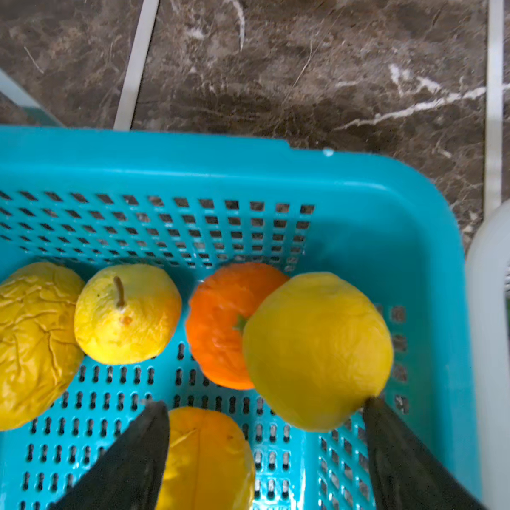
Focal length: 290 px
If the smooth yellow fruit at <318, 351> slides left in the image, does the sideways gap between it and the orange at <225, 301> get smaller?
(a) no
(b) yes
(b)
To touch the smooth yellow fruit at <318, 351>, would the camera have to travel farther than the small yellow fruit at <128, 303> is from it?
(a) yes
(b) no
(b)
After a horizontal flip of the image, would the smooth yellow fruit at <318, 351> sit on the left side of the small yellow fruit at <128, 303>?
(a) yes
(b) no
(a)
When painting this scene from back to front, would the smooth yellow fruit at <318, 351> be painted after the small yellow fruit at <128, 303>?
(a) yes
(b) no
(a)
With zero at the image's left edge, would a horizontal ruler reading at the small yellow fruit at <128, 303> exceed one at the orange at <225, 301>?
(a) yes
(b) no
(b)
